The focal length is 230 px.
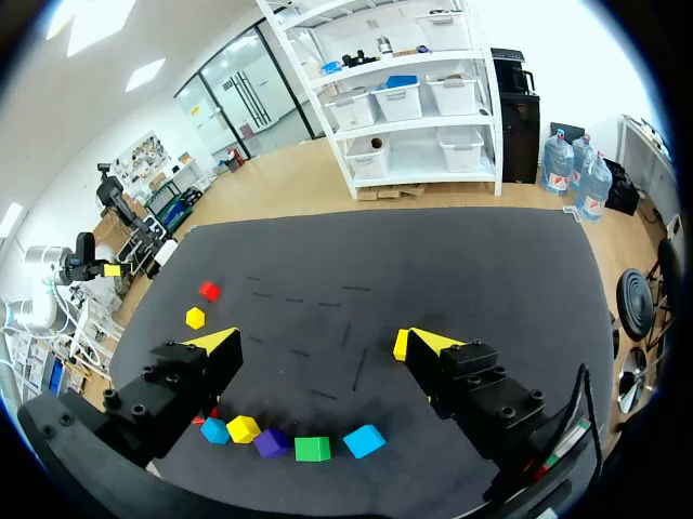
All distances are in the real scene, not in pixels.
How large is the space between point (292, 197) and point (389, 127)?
45.78 inches

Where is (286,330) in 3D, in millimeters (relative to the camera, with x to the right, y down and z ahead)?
(-71, 120, 332)

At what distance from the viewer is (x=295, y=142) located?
3.159m

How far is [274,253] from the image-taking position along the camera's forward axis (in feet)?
1.540

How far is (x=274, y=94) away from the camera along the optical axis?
2.615 meters

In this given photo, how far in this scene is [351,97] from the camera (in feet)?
3.702

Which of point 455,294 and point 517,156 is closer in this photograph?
point 455,294

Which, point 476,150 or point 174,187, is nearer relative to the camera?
point 476,150

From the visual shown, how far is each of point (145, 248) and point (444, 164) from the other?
11.937ft

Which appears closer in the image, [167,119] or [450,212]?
[450,212]

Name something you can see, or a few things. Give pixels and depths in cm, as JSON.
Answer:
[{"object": "purple cube", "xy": [271, 443], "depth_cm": 18.8}]

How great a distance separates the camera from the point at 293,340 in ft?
1.036

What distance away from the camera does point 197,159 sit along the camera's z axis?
3.364 m

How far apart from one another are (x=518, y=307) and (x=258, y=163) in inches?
144.15

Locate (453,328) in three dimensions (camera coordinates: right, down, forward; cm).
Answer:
(14.6, 9.2, 23.9)

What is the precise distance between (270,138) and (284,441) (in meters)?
3.739

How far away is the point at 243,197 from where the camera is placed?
100.74 inches

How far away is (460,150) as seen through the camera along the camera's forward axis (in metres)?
1.106
